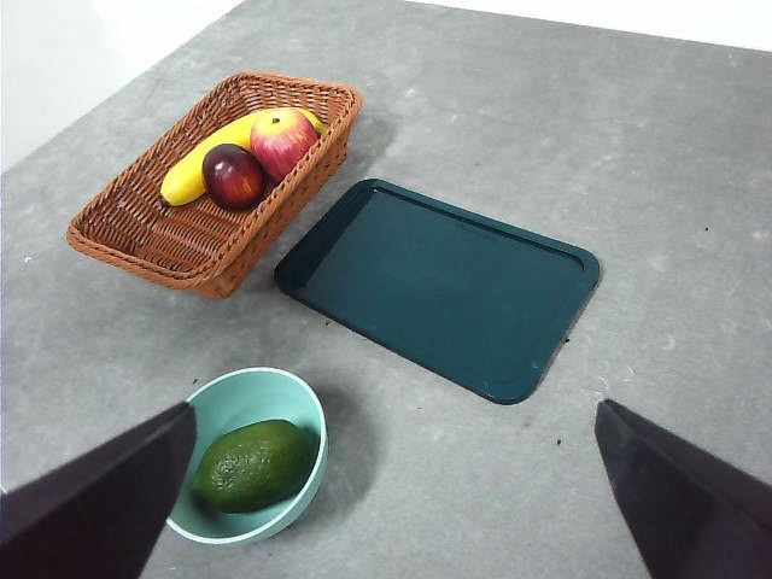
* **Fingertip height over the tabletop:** 27.1 cm.
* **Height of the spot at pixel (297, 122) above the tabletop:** 7.2 cm.
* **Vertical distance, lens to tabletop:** 38.5 cm.
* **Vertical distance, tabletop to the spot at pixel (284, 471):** 3.8 cm.
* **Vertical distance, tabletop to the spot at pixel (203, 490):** 3.9 cm.
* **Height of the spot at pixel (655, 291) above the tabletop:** 0.0 cm.
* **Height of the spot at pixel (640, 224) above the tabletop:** 0.0 cm.
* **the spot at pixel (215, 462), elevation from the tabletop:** 5.0 cm.
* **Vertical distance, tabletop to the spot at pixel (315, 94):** 5.1 cm.
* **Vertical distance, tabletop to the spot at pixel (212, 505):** 3.1 cm.
